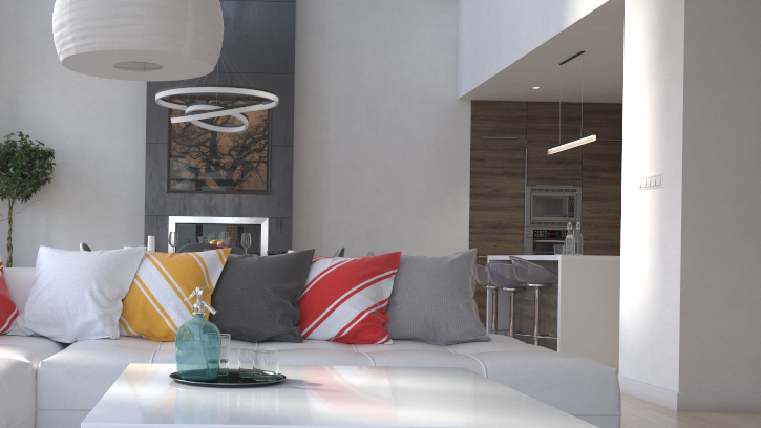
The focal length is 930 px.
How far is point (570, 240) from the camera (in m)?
7.35
